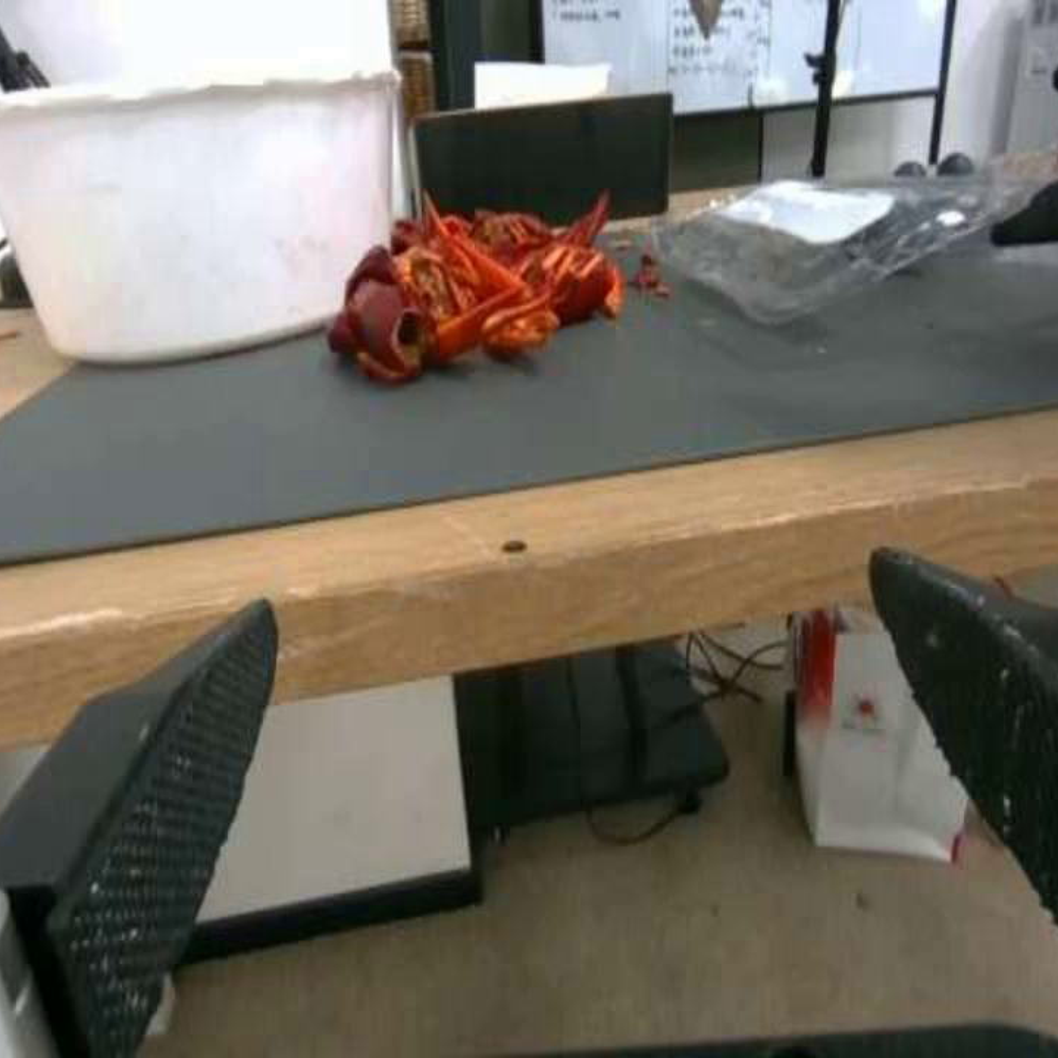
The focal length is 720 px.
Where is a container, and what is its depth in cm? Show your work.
Position in the image: (194, 218)
Opposite edges: (6, 228), (390, 210)
Span in pixels = sqrt((390 - 6)^2 + (228 - 210)^2) = 384 px
True span: about 18.5 cm
Depth = focal length * true span / span in pixels = 720 * 18.5 / 384 = 34.7 cm
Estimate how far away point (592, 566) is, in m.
0.170
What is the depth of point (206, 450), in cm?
23.9
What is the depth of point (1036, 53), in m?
2.624
